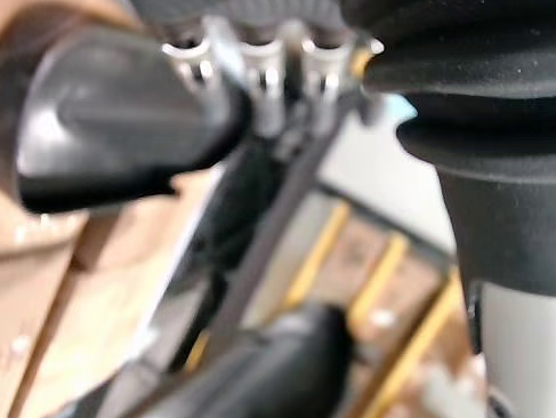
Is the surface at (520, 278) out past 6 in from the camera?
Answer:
no
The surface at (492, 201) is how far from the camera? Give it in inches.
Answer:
3.0 in or so.
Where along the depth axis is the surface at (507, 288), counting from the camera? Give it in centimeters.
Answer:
It's about 8.6 cm away.
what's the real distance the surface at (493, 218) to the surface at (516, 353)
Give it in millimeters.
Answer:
Close to 41 mm.
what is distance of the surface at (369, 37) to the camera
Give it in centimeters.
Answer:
7.4 cm from the camera.
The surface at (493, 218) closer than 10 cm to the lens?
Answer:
yes
